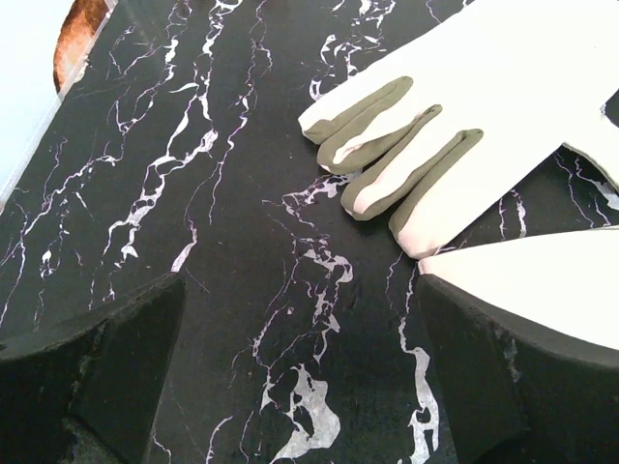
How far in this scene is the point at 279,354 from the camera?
7.82 inches

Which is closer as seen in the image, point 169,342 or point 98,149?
point 169,342

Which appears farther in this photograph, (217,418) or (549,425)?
(217,418)

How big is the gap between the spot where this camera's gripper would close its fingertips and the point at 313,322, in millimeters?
62

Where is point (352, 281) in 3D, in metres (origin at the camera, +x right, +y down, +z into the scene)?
(0.028, 0.026, 0.212)

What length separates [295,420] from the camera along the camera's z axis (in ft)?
0.60

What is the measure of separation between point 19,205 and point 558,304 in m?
0.34

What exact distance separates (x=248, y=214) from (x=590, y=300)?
0.625 feet

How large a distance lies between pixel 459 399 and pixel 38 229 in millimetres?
276

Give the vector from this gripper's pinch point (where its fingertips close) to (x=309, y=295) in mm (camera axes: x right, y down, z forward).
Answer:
(5, 15, 62)

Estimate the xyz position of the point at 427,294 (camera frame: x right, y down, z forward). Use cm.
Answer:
(4.7, 2.2, 14.1)

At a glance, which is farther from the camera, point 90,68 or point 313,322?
point 90,68

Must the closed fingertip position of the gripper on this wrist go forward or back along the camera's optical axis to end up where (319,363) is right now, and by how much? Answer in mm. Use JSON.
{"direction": "forward", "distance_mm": 44}

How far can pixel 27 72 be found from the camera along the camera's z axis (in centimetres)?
35.6

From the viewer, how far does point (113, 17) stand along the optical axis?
14.41 inches

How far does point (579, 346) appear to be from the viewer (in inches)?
3.06

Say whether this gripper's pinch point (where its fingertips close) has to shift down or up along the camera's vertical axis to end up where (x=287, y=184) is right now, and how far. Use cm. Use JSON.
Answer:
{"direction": "up", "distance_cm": 5.2}

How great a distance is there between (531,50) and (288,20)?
0.636ft

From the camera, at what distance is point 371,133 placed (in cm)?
23.8

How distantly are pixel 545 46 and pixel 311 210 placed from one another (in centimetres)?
19.8

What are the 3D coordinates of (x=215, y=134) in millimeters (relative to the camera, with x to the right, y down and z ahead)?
(-63, -74, 277)

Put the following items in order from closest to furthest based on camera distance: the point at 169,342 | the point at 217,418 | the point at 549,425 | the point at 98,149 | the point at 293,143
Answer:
1. the point at 549,425
2. the point at 169,342
3. the point at 217,418
4. the point at 293,143
5. the point at 98,149

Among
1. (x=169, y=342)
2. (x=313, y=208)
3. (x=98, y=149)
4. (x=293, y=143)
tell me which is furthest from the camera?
(x=98, y=149)

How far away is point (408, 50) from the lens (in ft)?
0.91

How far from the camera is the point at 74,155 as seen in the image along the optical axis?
28.5 centimetres

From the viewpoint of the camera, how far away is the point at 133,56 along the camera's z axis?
334 millimetres

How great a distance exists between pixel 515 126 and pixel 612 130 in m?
0.06
